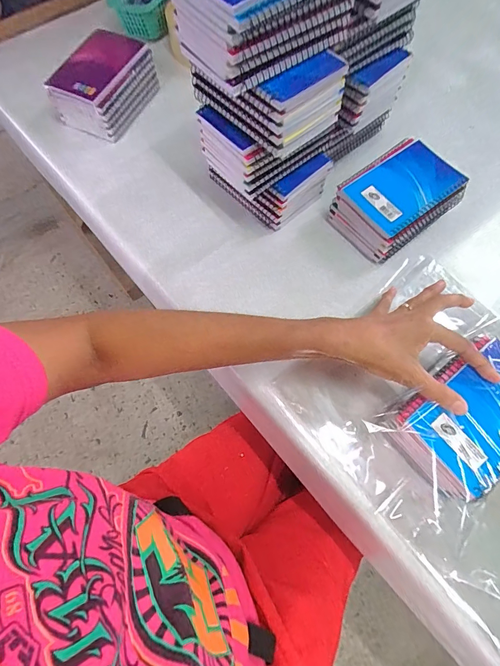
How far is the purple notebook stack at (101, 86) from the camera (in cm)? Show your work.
Edges: (145, 43), (67, 126)
True size ≈ 16.4 cm
Size in pixels = √((145 − 67)² + (126 − 43)²) = 114 px
Focal length ≈ 360 px
Distance = focal length × true size / size in pixels = 360 × 16.4 / 114 = 51.8 cm
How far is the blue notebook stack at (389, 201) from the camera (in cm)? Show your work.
Edges: (344, 238), (444, 160)
True size ≈ 15.9 cm
Size in pixels = √((444 − 344)² + (238 − 160)²) = 127 px
Distance = focal length × true size / size in pixels = 360 × 15.9 / 127 = 45.1 cm
